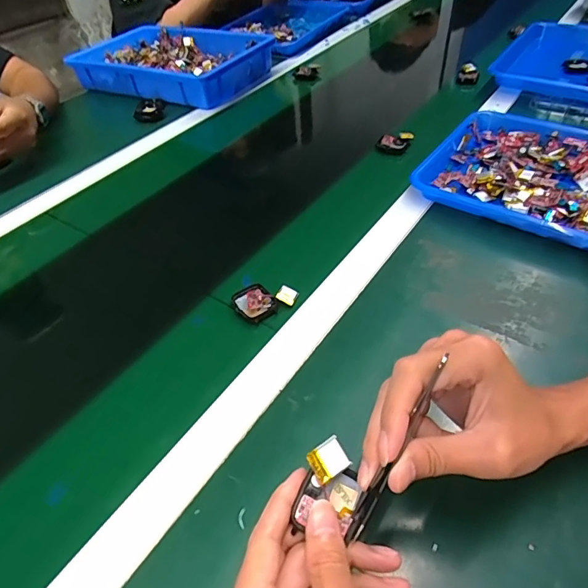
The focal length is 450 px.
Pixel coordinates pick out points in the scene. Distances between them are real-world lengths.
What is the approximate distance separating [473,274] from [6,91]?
91.3cm

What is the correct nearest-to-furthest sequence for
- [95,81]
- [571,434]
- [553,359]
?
[571,434], [553,359], [95,81]

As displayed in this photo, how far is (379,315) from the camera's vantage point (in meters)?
0.432

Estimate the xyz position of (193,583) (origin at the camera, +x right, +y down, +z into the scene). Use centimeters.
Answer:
(-6.5, 18.7, 28.9)

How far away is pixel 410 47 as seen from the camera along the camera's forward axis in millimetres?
1660

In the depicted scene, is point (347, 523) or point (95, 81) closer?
point (347, 523)

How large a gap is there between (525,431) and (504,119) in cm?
54.6

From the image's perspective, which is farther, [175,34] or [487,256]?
[175,34]

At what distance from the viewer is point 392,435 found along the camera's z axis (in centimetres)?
24.0

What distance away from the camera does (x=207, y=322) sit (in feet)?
1.453

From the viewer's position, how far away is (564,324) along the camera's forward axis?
1.364 ft

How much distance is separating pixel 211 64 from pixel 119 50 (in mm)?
206

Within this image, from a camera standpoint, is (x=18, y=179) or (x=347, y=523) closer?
(x=347, y=523)

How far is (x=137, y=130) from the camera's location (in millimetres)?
746

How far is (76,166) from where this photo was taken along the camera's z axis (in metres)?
0.708

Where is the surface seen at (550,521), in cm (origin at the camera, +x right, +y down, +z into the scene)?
(17.5, 15.5, 30.5)

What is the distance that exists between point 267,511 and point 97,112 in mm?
839

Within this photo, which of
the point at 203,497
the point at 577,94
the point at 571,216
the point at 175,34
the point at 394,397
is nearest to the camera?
the point at 394,397

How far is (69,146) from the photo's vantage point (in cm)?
76.2

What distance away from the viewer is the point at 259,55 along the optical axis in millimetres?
854

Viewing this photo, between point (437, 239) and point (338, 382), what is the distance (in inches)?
9.00

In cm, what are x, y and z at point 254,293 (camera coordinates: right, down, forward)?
(-4.0, -0.1, 46.2)

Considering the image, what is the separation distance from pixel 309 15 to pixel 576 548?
1.275 metres
